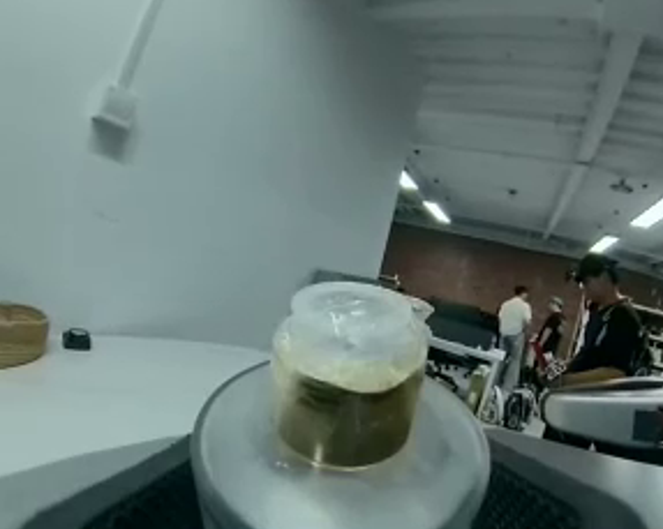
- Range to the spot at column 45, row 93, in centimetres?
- 59.7 centimetres
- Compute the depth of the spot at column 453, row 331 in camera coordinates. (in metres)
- 3.846 metres
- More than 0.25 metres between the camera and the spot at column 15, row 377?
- yes
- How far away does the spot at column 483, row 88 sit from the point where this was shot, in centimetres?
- 229.0 centimetres
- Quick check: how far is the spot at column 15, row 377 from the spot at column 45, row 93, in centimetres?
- 60.0 centimetres
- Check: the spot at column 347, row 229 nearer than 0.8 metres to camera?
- no
